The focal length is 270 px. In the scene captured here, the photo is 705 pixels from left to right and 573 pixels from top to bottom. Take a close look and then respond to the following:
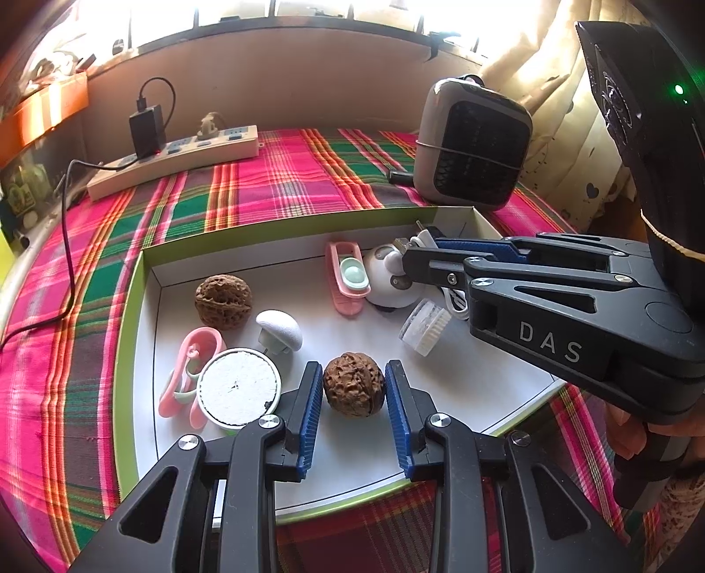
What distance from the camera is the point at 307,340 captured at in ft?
0.47

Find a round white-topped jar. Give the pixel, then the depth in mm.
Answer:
(239,388), 90 mm

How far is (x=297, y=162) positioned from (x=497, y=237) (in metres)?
0.24

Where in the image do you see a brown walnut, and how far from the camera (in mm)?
(354, 384), 106 mm

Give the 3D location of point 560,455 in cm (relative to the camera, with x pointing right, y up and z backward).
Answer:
(13.0, -9.7, -11.1)

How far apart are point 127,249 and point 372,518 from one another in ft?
0.84

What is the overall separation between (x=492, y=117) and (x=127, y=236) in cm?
34.8

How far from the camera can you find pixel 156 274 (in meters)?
0.14

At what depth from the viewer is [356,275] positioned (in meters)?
0.15

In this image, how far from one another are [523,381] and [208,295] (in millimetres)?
187

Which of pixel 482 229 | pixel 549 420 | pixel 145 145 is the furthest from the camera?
pixel 145 145

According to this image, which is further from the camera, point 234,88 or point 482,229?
point 234,88

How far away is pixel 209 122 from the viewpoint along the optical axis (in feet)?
0.87

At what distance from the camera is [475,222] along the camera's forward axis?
0.635ft

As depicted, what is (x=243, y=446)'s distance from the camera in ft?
0.21

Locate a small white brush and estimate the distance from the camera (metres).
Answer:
(424, 324), 0.130 metres

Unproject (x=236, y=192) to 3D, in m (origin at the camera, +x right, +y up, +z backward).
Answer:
(-0.110, 0.102, -0.229)

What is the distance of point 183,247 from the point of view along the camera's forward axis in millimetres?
137

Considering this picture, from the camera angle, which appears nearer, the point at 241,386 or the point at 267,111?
the point at 241,386

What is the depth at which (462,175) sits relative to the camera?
0.23 meters

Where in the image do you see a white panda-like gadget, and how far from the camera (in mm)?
(390, 282), 154 mm
